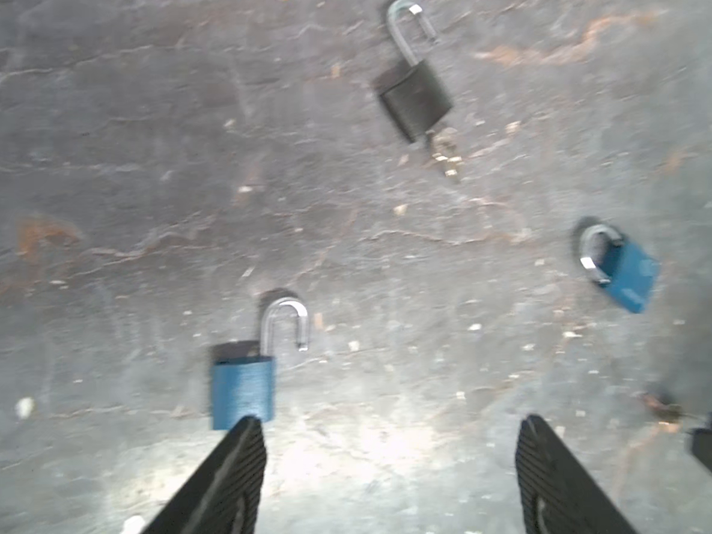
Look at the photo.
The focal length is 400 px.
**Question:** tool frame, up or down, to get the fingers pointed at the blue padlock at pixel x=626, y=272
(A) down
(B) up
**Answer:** A

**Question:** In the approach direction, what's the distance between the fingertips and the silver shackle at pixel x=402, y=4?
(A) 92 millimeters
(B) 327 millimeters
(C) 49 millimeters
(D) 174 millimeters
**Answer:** D

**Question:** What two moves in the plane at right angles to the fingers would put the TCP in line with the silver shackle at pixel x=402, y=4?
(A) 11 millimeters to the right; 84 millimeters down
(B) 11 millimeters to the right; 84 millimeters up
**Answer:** B

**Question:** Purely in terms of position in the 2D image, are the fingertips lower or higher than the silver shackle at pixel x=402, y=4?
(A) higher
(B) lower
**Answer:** B

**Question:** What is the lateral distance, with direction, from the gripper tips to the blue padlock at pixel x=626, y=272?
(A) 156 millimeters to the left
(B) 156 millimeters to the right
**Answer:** B

